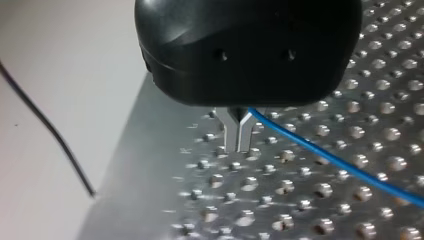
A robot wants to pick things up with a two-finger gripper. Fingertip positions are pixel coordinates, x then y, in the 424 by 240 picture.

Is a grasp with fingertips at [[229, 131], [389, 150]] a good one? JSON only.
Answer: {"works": true}

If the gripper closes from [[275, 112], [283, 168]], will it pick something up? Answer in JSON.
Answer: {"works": true}

